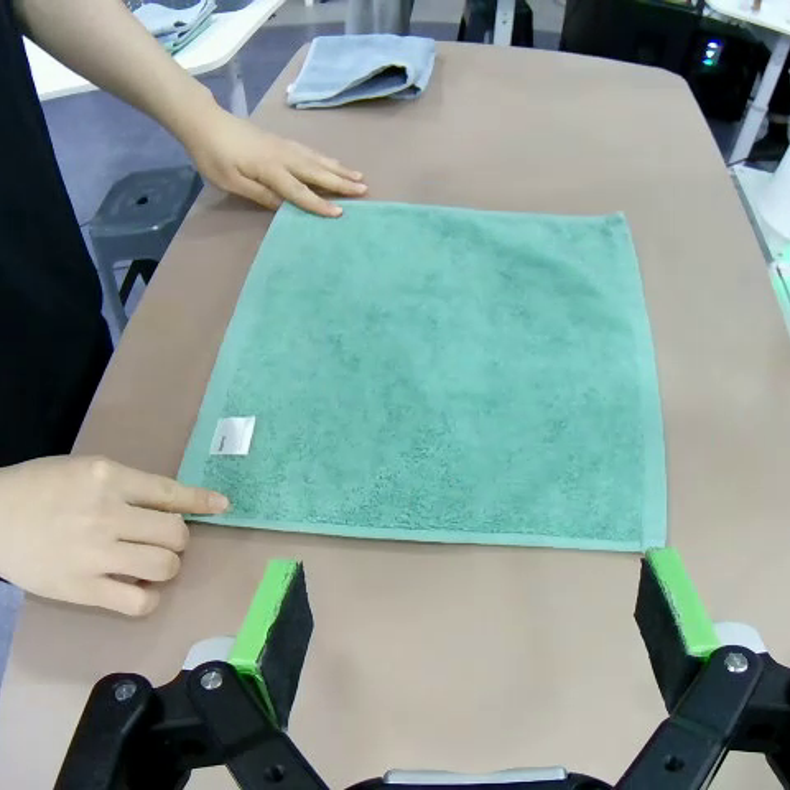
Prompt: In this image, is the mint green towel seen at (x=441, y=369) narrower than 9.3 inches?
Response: no

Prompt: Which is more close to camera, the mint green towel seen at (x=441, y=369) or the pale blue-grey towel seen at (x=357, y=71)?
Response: the mint green towel

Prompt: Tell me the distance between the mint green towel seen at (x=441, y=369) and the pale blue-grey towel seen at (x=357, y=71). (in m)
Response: 0.493 metres

